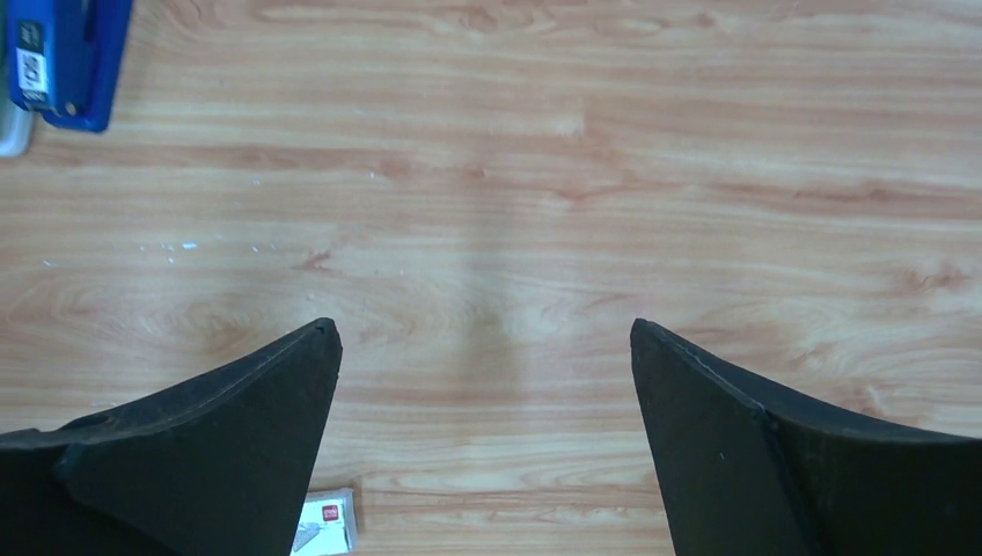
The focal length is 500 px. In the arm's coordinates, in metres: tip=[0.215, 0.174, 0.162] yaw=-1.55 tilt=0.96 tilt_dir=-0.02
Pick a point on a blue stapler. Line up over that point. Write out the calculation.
Blue stapler: pixel (66, 34)
Spot straight below the gripper: (464, 326)
Error right in the picture ≈ -0.212 m
Error up in the picture ≈ 0.157 m
Picture right, in the arm's axes = (cos(yaw), sin(yaw)) = (cos(-1.55), sin(-1.55)) = (0.021, -1.000)
Picture up, in the arm's axes = (-sin(yaw), cos(yaw)) = (1.000, 0.021)
Move = error right × picture right + error up × picture up = -0.212 × (0.021, -1.000) + 0.157 × (1.000, 0.021) = (0.153, 0.215) m
Target = tip + move = (0.215, 0.174) + (0.153, 0.215) = (0.368, 0.389) m
Length of the move = √(0.153² + 0.215²) = 0.264 m
Lined up already (within 0.02 m)? 0.264 ≥ 0.02, so no
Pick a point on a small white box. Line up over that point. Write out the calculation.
Small white box: pixel (336, 524)
Spot straight below the gripper: (464, 326)
Error right in the picture ≈ -0.071 m
Error up in the picture ≈ -0.108 m
Picture right, in the arm's axes = (cos(yaw), sin(yaw)) = (cos(-1.55), sin(-1.55)) = (0.021, -1.000)
Picture up, in the arm's axes = (-sin(yaw), cos(yaw)) = (1.000, 0.021)
Move = error right × picture right + error up × picture up = -0.071 × (0.021, -1.000) + (-0.108) × (1.000, 0.021) = (-0.109, 0.069) m
Target = tip + move = (0.215, 0.174) + (-0.109, 0.069) = (0.106, 0.243) m
Length of the move = √((-0.109)² + 0.069²) = 0.129 m
Lined up already (within 0.02 m)? 0.129 ≥ 0.02, so no
